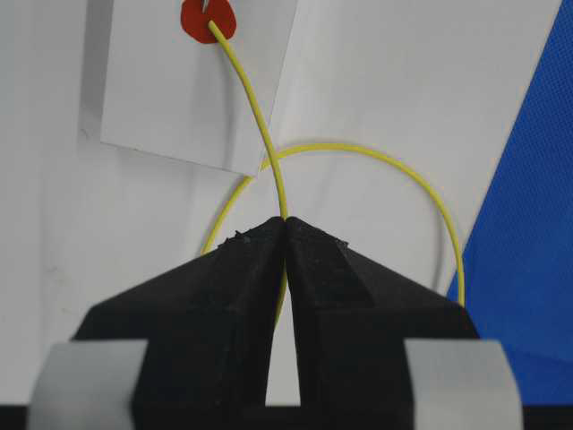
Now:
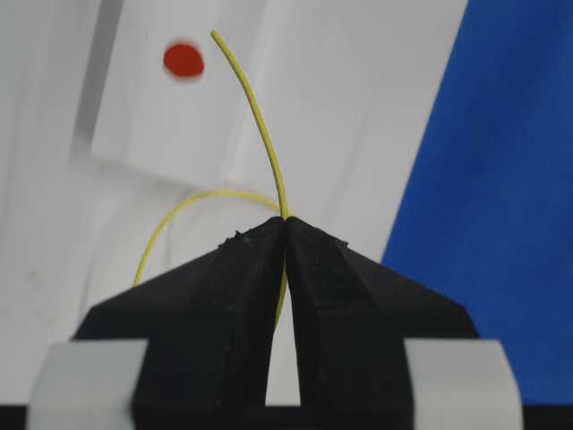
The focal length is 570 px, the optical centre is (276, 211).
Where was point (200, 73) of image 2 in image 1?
[231, 34]
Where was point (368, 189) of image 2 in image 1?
[453, 159]
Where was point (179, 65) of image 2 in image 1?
[204, 20]
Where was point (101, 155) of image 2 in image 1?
[115, 145]
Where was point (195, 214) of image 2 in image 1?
[237, 201]
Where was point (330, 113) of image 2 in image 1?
[404, 65]
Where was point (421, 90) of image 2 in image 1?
[527, 27]
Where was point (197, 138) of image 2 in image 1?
[233, 116]
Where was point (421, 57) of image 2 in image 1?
out of view
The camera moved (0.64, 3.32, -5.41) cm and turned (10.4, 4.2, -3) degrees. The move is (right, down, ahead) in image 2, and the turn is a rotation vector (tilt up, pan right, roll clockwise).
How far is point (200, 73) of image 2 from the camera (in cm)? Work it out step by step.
Same point in image 1: (231, 34)
Lens distortion: small
Corrected for the turn = (231, 34) rotated by (-10.4, -4.2, 3) degrees = (198, 139)
Parallax in y = 139 − 73 = 66 px
Pixels from centre = 139 − 211 = -72 px
Depth = (focal length × move down − pixels from centre × move ahead) / parallax = (570 × 3.32 − (-72) × (-5.41)) / 66 = (1892.4 − 389.52) / 66 = 1502.88 / 66 = 22.8 cm
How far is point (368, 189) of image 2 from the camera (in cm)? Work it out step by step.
Same point in image 1: (453, 159)
Lens distortion: small
Corrected for the turn = (453, 159) rotated by (-10.4, -4.2, 3) degrees = (408, 271)
Parallax in y = 271 − 189 = 82 px
Pixels from centre = 271 − 211 = 60 px
Depth = (focal length × move down − pixels from centre × move ahead) / parallax = (570 × 3.32 − 60 × (-5.41)) / 82 = (1892.4 − (-324.6)) / 82 = 2217 / 82 = 27.0 cm
